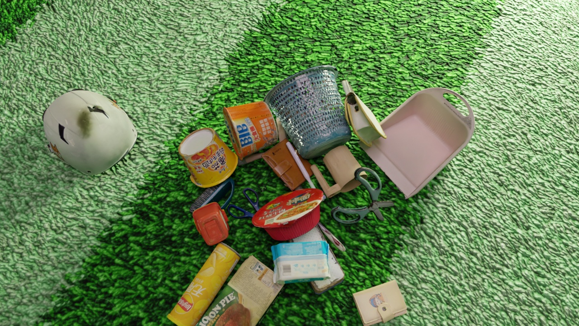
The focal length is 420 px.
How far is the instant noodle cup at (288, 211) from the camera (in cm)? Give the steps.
Opposite edges: (253, 224), (323, 192)
Physical size across the line of sight ~ 19.4 cm
Size in pixels = sqrt((323 - 253)**2 + (224 - 192)**2) = 77 px
Distance = focal length * physical size / size in pixels = 420 * 19.4 / 77 = 105.8 cm
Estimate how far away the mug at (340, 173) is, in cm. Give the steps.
Opposite edges: (318, 183), (357, 161)
Physical size across the line of sight ~ 12.2 cm
Size in pixels = sqrt((357 - 318)**2 + (183 - 161)**2) = 45 px
Distance = focal length * physical size / size in pixels = 420 * 12.2 / 45 = 113.9 cm
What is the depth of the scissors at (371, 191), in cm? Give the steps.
Opposite edges: (374, 170), (342, 223)
Physical size across the line of sight ~ 16.0 cm
Size in pixels = sqrt((374 - 342)**2 + (223 - 170)**2) = 62 px
Distance = focal length * physical size / size in pixels = 420 * 16.0 / 62 = 108.4 cm
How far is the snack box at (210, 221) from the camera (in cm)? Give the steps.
Opposite edges: (204, 205), (220, 242)
Physical size across the line of sight ~ 10.1 cm
Size in pixels = sqrt((220 - 204)**2 + (242 - 205)**2) = 40 px
Distance = focal length * physical size / size in pixels = 420 * 10.1 / 40 = 106.0 cm
